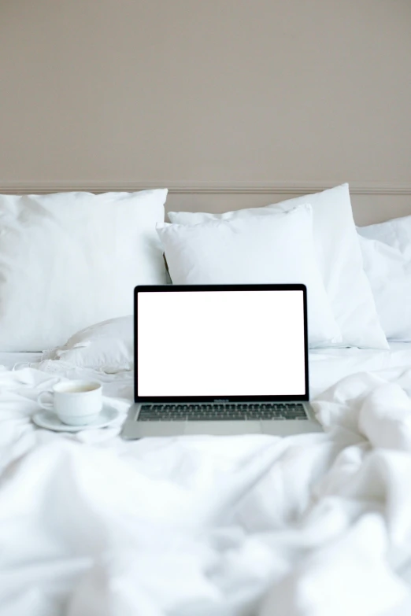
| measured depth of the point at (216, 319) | 161.7 centimetres. |
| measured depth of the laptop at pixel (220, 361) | 160.2 centimetres. |
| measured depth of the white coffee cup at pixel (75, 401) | 142.0 centimetres. |
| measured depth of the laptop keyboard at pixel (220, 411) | 154.2 centimetres. |
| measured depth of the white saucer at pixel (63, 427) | 141.9 centimetres. |
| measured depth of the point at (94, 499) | 117.9 centimetres. |
